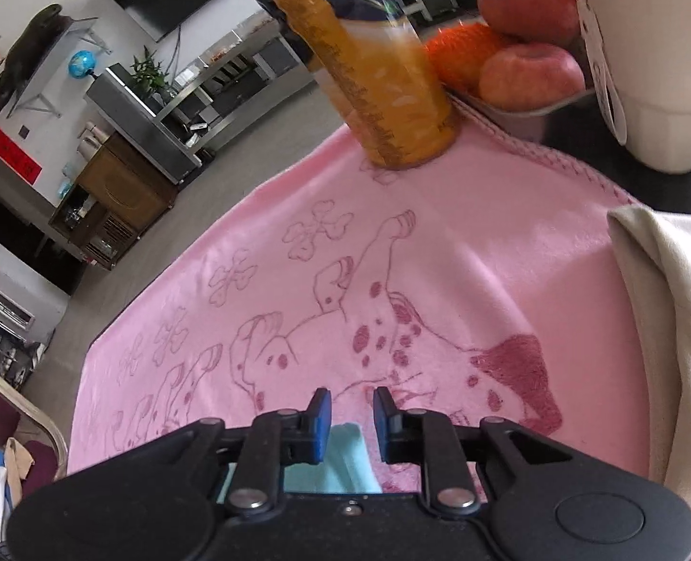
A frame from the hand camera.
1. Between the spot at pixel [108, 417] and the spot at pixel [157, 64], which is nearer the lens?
Looking at the spot at pixel [157, 64] and the spot at pixel [108, 417], what sits nearer the lens is the spot at pixel [108, 417].
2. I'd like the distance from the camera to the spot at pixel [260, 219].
The spot at pixel [260, 219] lies at roughly 374 millimetres from the camera.
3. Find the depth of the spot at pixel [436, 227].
Along the camera's viewing axis, the spot at pixel [436, 227] is 231 millimetres out.
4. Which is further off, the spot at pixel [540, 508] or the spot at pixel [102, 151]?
Between the spot at pixel [540, 508] and the spot at pixel [102, 151], the greater distance from the camera belongs to the spot at pixel [102, 151].
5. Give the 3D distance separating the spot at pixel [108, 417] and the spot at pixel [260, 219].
The actual distance between the spot at pixel [108, 417] and the spot at pixel [260, 219] is close to 306 millimetres.
